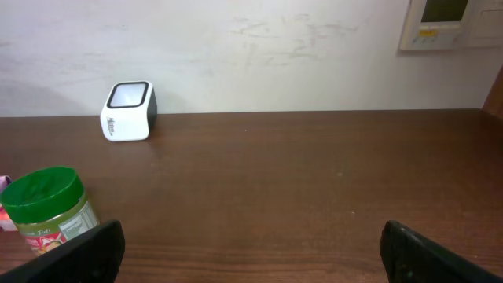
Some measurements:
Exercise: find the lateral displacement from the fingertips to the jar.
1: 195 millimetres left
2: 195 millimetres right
1
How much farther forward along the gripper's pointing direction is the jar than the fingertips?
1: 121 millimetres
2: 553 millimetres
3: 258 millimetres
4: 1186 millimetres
1
